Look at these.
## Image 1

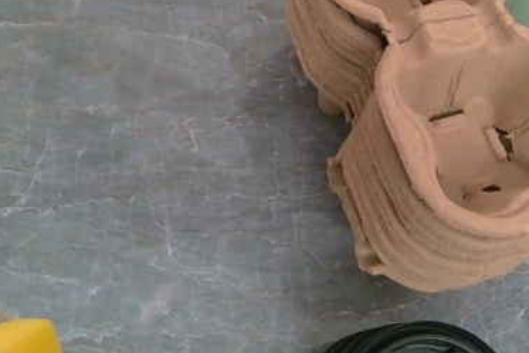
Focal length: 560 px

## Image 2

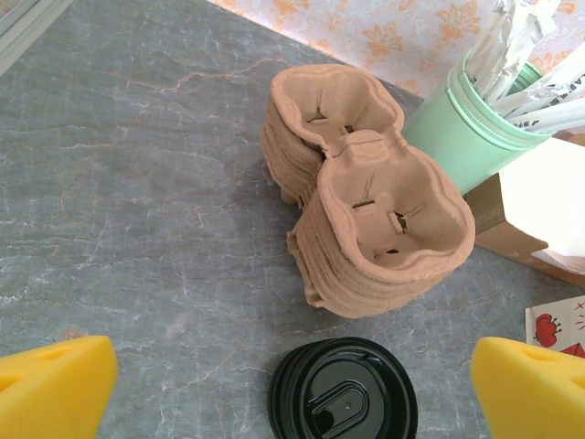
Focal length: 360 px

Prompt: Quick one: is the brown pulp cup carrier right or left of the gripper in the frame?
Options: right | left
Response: right

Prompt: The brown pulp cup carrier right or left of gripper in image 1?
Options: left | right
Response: right

